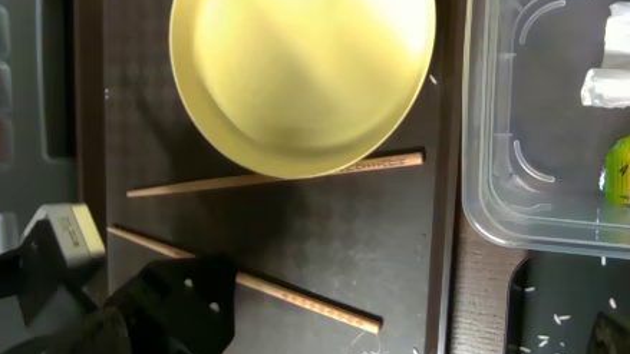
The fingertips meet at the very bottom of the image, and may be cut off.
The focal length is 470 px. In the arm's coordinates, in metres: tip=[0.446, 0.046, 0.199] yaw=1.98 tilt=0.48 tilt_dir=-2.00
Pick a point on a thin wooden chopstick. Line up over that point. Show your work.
Thin wooden chopstick: at (246, 280)
Going straight down, the gripper lands at: (462, 212)
Error right in the image ~ -0.155 m
Error up in the image ~ -0.058 m
Image right, in the arm's axes = (cos(yaw), sin(yaw)) = (cos(1.98), sin(1.98)) = (-0.398, 0.917)
Image up, in the arm's axes = (-sin(yaw), cos(yaw)) = (-0.917, -0.398)
Move = error right * image right + error up * image up = -0.155 * (-0.398, 0.917) + (-0.058) * (-0.917, -0.398) = (0.115, -0.119) m
Goal = tip + move = (0.446, 0.046) + (0.115, -0.119) = (0.561, -0.073) m
Length of the move = sqrt(0.115**2 + (-0.119)**2) = 0.165 m
Already lined up (within 0.02 m)? 0.165 >= 0.02, so no
